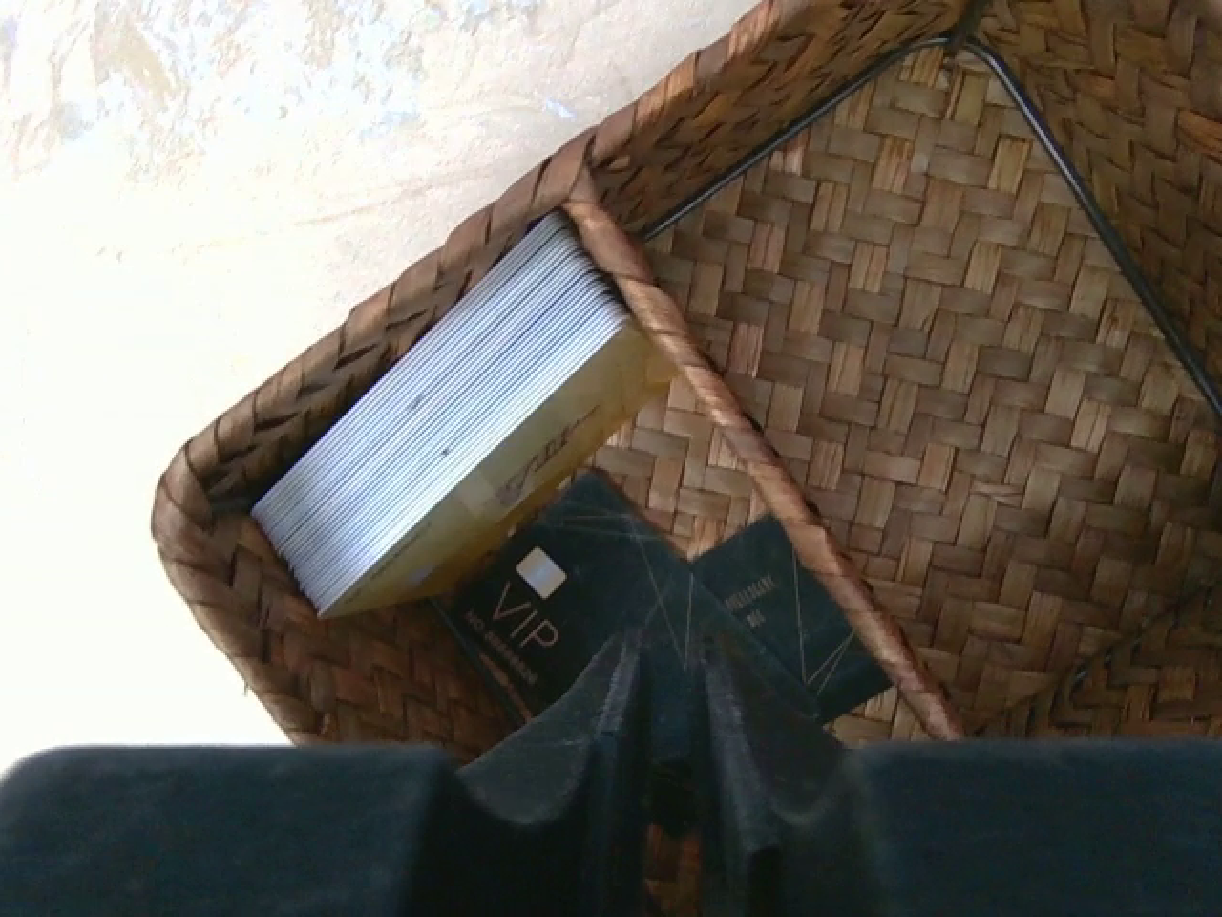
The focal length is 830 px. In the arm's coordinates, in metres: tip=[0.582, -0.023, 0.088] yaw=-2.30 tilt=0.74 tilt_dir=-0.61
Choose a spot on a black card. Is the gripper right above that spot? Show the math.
Black card: at (772, 593)
Going straight down, the gripper lands at: (694, 610)
Gap right in the picture ≈ 0.019 m
Gap up in the picture ≈ 0.004 m
Picture right, in the arm's axes = (cos(yaw), sin(yaw)) = (cos(-2.30), sin(-2.30)) = (-0.666, -0.746)
Picture up, in the arm's axes = (-sin(yaw), cos(yaw)) = (0.746, -0.666)
Move = gap right · picture right + gap up · picture up = 0.019 · (-0.666, -0.746) + 0.004 · (0.746, -0.666) = (-0.010, -0.017) m
New position = tip + move = (0.582, -0.023) + (-0.010, -0.017) = (0.572, -0.040) m
Distance to move = √((-0.010)² + (-0.017)²) = 0.01972 m
Lined up (within 0.02 m)? 0.01972 < 0.02, so yes
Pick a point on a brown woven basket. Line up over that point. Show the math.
Brown woven basket: at (1116, 564)
Going straight down, the gripper lands at: (694, 610)
Gap right in the picture ≈ 0.102 m
Gap up in the picture ≈ 0.012 m
Picture right, in the arm's axes = (cos(yaw), sin(yaw)) = (cos(-2.30), sin(-2.30)) = (-0.666, -0.746)
Picture up, in the arm's axes = (-sin(yaw), cos(yaw)) = (0.746, -0.666)
Move = gap right · picture right + gap up · picture up = 0.102 · (-0.666, -0.746) + 0.012 · (0.746, -0.666) = (-0.059, -0.084) m
New position = tip + move = (0.582, -0.023) + (-0.059, -0.084) = (0.523, -0.107) m
Distance to move = √((-0.059)² + (-0.084)²) = 0.103 m
Lined up before moving (within 0.02 m)? 0.103 ≥ 0.02, so no
